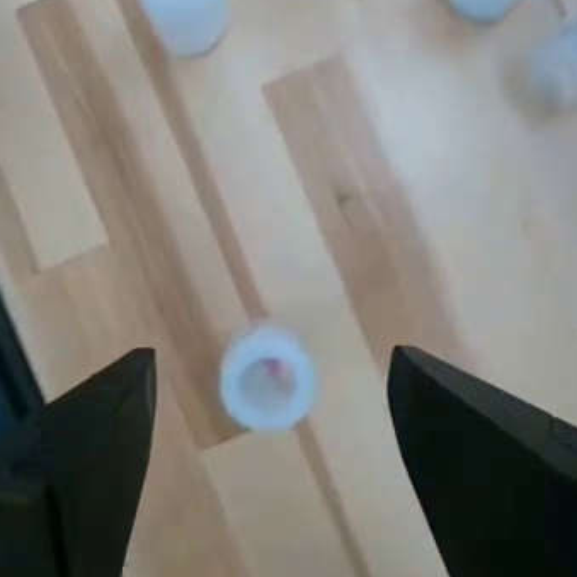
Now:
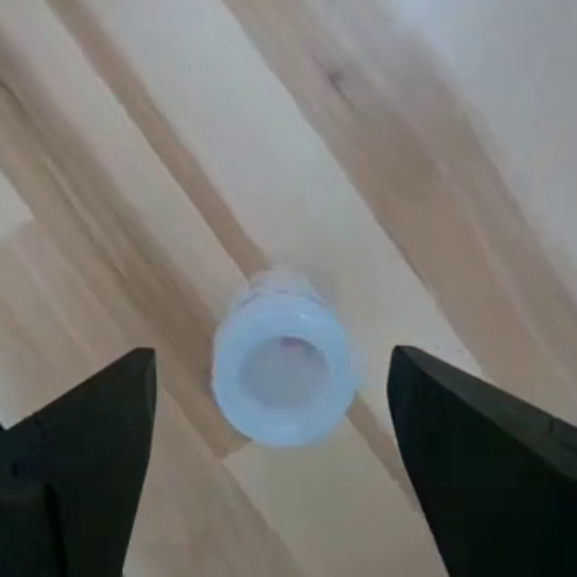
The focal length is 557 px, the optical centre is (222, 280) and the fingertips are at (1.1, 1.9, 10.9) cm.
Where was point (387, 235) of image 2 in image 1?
[355, 316]
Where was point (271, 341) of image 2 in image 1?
[265, 361]
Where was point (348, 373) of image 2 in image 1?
[309, 394]
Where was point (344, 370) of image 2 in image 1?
[307, 391]
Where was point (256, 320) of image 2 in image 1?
[258, 345]
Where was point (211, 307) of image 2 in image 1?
[221, 336]
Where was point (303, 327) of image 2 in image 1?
[288, 356]
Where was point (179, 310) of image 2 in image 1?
[197, 333]
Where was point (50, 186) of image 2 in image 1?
[125, 224]
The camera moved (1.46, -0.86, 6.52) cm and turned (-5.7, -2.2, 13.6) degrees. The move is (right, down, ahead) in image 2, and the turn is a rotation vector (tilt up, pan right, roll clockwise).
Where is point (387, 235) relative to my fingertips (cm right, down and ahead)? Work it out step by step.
In image 1: (355, 316)
Lens distortion: small
With the camera's turn undone = (355, 316) rotated by (5.7, 2.2, -13.6) degrees = (376, 226)
Disparity in x = 376 − 387 = -11 px
Pixels from centre = 376 − 222 = 154 px
Depth = (focal length × move right − pixels from centre × move ahead) / disparity = (557 × 1.46 − 154 × 6.52) / (-11) = (813.22 − 1004.08) / (-11) = -190.86 / (-11) = 17.4 cm
Right of the camera = (x − centre x) × depth / focal length = (387 − 222) × 17.4 / 557 = 5.2 cm
Down from the camera = (y − centre y) × depth / focal length = (235 − 280) × 17.4 / 557 = -1.4 cm
Offset = (right, down, depth) − fingertips = (5.2, -1.4, 17.4) − (1.1, 1.9, 10.9) = (4.1, -3.3, 6.5) cm
Would the fingertips close on that exact spot? no
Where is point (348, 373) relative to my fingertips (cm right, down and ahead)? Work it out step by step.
In image 1: (309, 394)
Lens distortion: small
With the camera's turn undone = (309, 394) rotated by (5.7, 2.2, -13.6) degrees = (347, 312)
Disparity in y = 312 − 373 = -61 px
Pixels from centre = 312 − 280 = 32 px
Depth = (focal length × move down − pixels from centre × move ahead) / disparity = (557 × (-0.86) − 32 × 6.52) / (-61) = (-479.02 − 208.64) / (-61) = -687.66 / (-61) = 11.3 cm
Right of the camera = (x − centre x) × depth / focal length = (348 − 222) × 11.3 / 557 = 2.6 cm
Down from the camera = (y − centre y) × depth / focal length = (373 − 280) × 11.3 / 557 = 1.9 cm
Offset = (right, down, depth) − fingertips = (2.6, 1.9, 11.3) − (1.1, 1.9, 10.9) = (1.5, 0.0, 0.4) cm
Would the fingertips close on that exact spot? yes
